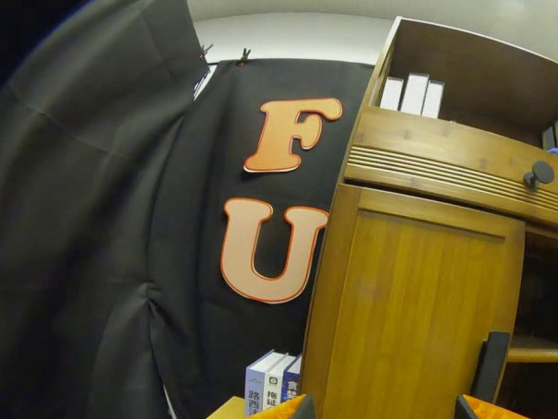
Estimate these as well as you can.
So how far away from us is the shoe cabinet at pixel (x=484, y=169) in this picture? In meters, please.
0.342 m or so.
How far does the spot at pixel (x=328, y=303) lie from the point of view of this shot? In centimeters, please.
Approximately 33.5 cm.
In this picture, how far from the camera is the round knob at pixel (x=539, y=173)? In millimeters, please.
Close to 283 mm.
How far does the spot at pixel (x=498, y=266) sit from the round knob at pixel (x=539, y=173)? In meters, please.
About 0.165 m apart.
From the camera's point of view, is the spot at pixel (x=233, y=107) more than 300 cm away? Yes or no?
No.
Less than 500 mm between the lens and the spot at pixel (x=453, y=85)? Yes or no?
No.
